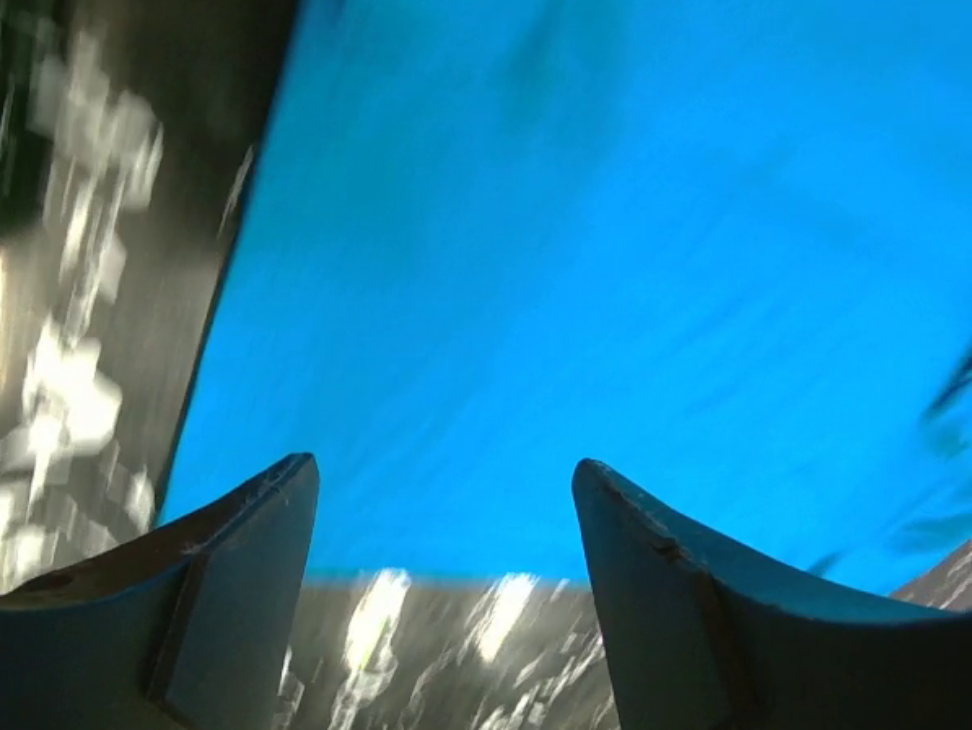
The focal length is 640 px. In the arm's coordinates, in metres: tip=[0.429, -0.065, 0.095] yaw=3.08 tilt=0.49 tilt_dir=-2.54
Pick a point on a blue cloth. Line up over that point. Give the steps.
Blue cloth: at (643, 232)
Spot straight below the gripper: (354, 325)
Offset right in the picture ≈ 0.110 m
Offset up in the picture ≈ 0.021 m
Picture right, in the arm's axes = (cos(yaw), sin(yaw)) = (cos(3.08), sin(3.08)) = (-0.998, 0.062)
Picture up, in the arm's axes = (-sin(yaw), cos(yaw)) = (-0.062, -0.998)
Move = offset right × picture right + offset up × picture up = 0.110 × (-0.998, 0.062) + 0.021 × (-0.062, -0.998) = (-0.111, -0.014) m
New position = tip + move = (0.429, -0.065) + (-0.111, -0.014) = (0.318, -0.079) m
Distance to move = √((-0.111)² + (-0.014)²) = 0.112 m
Lined up to begin with (within 0.02 m)? 0.112 ≥ 0.02, so no
